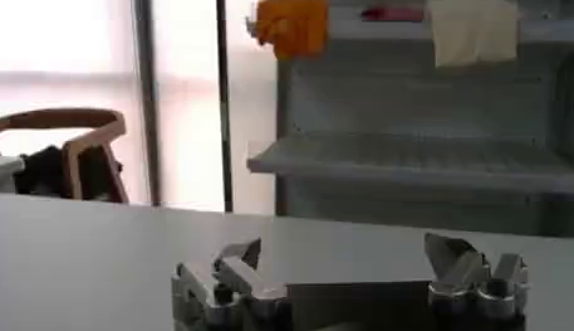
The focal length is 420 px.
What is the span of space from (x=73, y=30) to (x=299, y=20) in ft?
4.58

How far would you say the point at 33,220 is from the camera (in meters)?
0.61

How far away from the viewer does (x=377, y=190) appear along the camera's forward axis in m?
1.44

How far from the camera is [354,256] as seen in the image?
47.9 centimetres

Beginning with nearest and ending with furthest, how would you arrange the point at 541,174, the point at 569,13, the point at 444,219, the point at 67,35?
the point at 541,174, the point at 569,13, the point at 444,219, the point at 67,35

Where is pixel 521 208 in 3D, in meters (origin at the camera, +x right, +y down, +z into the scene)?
(0.786, 0.144, 1.310)

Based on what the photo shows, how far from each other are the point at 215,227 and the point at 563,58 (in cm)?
120.8

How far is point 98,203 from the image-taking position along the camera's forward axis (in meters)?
0.67

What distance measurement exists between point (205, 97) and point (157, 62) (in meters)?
0.27

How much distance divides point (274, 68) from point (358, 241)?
4.143 ft

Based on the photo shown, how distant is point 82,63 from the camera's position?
201.3 cm

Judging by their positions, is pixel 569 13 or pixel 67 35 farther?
pixel 67 35

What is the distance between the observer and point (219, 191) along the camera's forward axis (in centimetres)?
191.9

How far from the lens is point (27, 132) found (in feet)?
6.60

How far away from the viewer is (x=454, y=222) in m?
1.39

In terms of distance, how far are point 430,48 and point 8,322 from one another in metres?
1.26

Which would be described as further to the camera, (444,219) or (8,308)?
(444,219)

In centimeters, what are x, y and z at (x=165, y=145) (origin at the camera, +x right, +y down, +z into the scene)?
(-54.5, -9.2, 196.2)

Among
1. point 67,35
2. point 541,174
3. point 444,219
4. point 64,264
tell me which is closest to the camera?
point 64,264

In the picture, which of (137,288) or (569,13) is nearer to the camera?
(137,288)

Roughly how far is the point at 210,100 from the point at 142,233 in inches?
52.27

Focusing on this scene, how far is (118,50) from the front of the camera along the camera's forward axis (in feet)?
6.35

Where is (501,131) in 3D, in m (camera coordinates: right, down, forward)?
(0.712, -0.112, 1.302)
